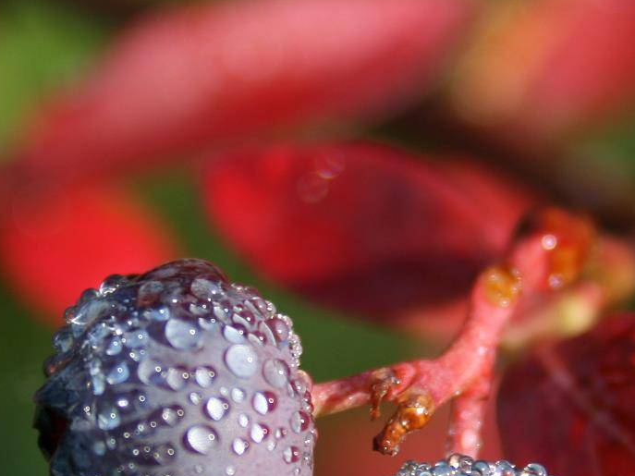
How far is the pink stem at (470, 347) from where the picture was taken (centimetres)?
6.0 cm
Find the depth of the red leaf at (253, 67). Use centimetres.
8.4 cm
